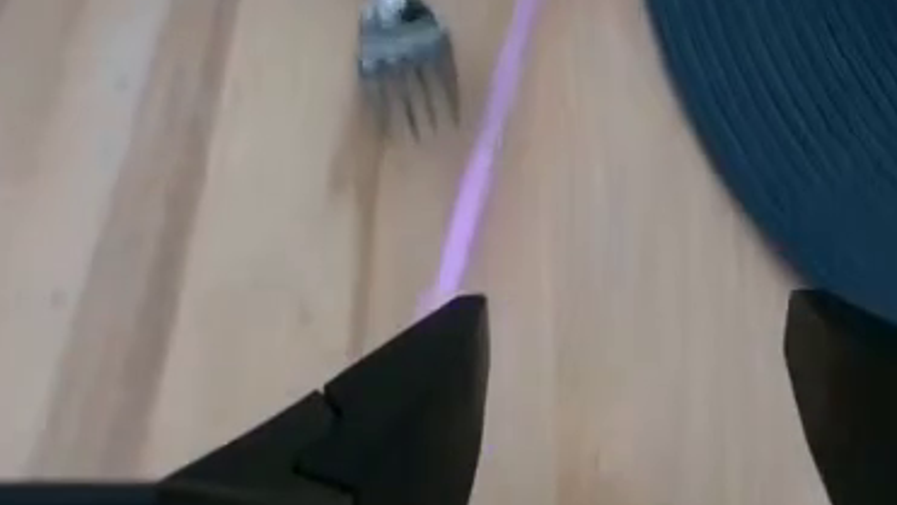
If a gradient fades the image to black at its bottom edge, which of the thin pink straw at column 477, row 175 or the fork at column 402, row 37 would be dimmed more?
The thin pink straw.
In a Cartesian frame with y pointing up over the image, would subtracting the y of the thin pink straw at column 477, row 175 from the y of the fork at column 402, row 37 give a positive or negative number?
Positive.
